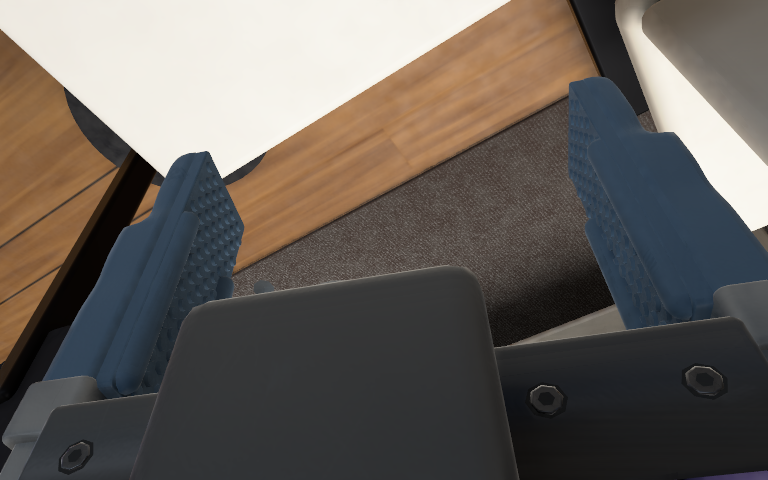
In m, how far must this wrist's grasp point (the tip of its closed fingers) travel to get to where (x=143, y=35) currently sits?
0.305

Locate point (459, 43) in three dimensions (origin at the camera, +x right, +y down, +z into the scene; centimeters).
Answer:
(15.4, -40.1, 115.9)

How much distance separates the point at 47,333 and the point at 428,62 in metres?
0.850

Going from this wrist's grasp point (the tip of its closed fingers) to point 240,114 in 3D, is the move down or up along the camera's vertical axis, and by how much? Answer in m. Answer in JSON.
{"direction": "up", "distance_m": 0.072}

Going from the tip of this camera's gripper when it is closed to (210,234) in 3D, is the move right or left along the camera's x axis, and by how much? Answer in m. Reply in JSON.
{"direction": "left", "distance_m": 0.046}

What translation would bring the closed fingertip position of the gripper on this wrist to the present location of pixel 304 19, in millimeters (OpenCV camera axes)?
(-55, -125, 223)

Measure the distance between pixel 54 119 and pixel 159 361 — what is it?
4.481 feet

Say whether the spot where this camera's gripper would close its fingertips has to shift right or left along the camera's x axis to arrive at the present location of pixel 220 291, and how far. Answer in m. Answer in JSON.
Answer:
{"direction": "left", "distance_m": 0.043}

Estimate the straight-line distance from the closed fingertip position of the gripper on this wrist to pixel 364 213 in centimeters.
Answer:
127.3

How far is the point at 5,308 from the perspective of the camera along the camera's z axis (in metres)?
1.659

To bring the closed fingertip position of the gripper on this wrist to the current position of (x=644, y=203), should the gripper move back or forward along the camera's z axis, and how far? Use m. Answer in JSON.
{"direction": "back", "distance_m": 0.053}

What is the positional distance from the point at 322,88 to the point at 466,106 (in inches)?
35.01

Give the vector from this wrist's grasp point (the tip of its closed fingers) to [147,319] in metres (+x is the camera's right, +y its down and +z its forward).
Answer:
(-0.047, 0.037, -0.048)

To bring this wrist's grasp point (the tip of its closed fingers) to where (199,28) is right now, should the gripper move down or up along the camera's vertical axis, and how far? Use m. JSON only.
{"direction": "up", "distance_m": 0.121}

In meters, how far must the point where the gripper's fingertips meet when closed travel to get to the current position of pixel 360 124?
1.148

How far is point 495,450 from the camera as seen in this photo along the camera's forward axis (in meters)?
0.042

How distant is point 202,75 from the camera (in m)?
0.405

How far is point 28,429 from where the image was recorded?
9.1cm

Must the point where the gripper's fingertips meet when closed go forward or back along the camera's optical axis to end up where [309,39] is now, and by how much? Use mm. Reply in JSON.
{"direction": "forward", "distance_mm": 232}

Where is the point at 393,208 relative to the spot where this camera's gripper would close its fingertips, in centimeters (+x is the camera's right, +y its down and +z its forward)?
(2.2, -5.7, 126.3)
